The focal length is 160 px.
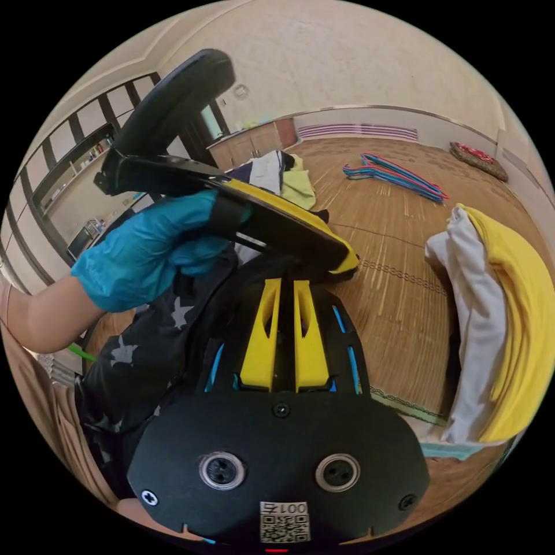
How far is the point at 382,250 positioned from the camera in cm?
24.7

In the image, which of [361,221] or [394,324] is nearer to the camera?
[394,324]

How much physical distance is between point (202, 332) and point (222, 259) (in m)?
0.125

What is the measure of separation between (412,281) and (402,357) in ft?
0.389

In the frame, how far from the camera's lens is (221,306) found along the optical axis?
21.7cm

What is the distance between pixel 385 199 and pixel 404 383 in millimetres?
422

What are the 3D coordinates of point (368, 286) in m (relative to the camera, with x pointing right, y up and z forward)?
(0.130, -0.006, 0.214)

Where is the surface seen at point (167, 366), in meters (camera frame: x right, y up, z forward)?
(-0.169, -0.128, 0.195)

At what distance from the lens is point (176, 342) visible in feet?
0.695

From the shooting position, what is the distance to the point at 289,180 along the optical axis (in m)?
0.423

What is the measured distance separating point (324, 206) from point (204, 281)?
1.072 feet

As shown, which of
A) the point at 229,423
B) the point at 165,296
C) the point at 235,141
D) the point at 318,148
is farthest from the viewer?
the point at 235,141

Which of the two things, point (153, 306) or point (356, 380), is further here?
point (153, 306)

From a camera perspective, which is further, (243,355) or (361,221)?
(361,221)

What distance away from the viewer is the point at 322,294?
0.325 feet

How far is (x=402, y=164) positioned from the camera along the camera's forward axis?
0.497 meters

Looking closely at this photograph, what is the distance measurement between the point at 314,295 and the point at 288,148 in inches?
68.20

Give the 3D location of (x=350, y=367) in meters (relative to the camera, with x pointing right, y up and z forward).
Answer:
(0.031, -0.037, 0.061)

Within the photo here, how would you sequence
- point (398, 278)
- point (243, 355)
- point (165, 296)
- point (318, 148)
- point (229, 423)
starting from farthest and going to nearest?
point (318, 148), point (165, 296), point (398, 278), point (243, 355), point (229, 423)

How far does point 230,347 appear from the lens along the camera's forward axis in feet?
0.231

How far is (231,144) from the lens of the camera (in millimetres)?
1448

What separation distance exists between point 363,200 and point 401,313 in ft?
1.034

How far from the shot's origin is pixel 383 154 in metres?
0.625
